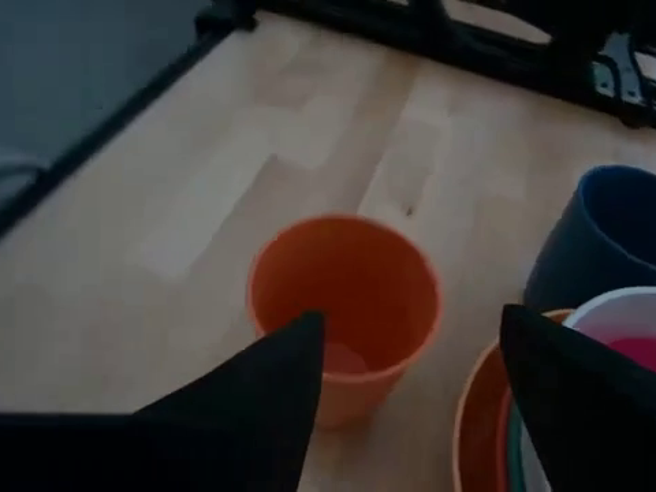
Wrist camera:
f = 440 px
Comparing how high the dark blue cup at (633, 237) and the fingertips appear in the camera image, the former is higher.
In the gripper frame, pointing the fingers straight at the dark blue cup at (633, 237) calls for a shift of 15.3cm to the right and 3.4cm down.
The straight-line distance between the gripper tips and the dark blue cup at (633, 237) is 22.6cm.
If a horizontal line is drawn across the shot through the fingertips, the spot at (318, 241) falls above it.
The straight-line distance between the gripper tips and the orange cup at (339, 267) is 11.9cm.
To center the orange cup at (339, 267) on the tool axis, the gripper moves 2.6cm to the left and 3.3cm down.
